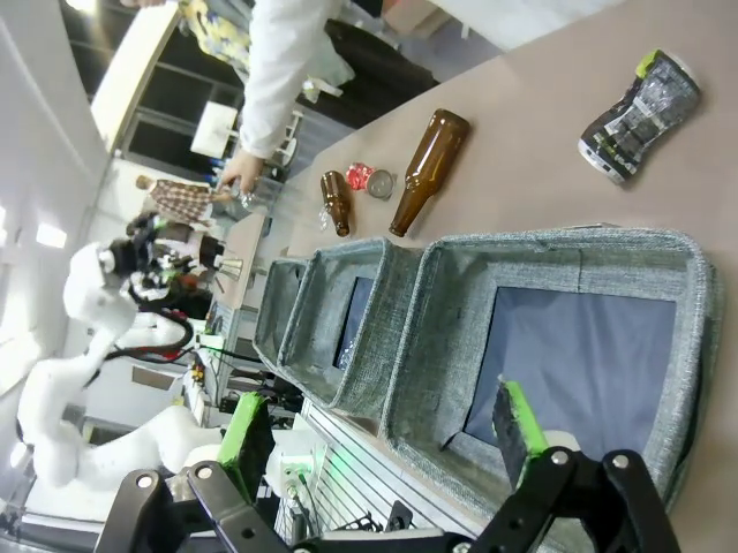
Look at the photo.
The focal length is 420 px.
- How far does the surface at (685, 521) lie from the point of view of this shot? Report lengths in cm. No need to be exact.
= 20
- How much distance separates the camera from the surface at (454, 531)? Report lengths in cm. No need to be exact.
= 56
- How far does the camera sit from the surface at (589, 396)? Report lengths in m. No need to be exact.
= 0.31
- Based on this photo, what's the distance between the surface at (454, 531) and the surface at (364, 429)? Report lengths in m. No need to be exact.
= 0.22
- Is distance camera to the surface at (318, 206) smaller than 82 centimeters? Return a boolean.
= false
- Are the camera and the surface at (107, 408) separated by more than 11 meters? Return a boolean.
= false
